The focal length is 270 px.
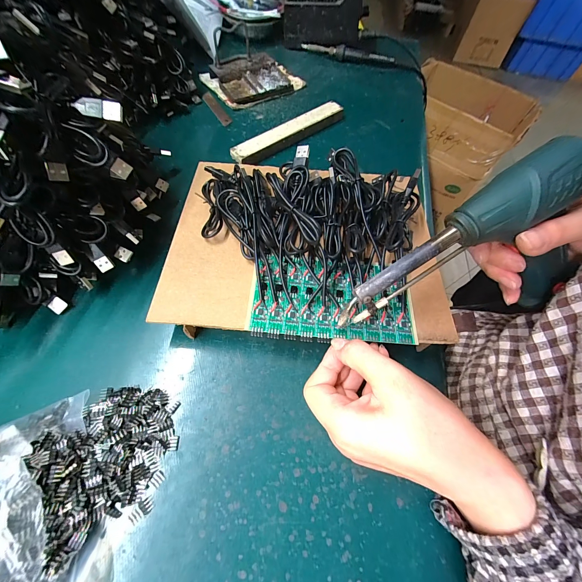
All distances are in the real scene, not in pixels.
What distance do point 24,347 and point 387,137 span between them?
20.69 inches

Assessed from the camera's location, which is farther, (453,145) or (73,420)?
(453,145)

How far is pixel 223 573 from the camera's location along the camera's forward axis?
17.6 cm

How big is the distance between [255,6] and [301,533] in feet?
2.735

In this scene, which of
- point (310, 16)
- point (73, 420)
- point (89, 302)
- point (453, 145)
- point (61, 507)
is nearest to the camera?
point (61, 507)

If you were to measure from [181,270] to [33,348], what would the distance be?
0.146m

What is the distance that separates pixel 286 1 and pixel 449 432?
2.352 ft

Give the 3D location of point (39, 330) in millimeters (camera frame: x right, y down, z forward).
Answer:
(-231, 36, 251)

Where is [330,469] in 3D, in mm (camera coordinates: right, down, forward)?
(30, 136, 207)

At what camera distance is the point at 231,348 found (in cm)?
25.2

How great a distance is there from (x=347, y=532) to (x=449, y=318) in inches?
7.10

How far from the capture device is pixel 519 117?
1115mm

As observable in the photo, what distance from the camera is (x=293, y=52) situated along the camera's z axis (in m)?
0.558

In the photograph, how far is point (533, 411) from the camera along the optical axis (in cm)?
22.4

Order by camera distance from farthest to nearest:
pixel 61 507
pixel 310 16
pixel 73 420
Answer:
pixel 310 16 > pixel 73 420 > pixel 61 507

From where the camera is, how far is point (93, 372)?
23.4 centimetres

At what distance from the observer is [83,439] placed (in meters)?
0.196

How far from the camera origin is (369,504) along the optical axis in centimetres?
19.7

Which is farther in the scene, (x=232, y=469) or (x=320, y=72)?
(x=320, y=72)

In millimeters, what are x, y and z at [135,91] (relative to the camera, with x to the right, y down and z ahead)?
(-230, -295, 404)

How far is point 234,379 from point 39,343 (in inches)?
7.00

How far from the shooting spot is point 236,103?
44.3 cm

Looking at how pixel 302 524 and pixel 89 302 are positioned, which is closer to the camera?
pixel 302 524
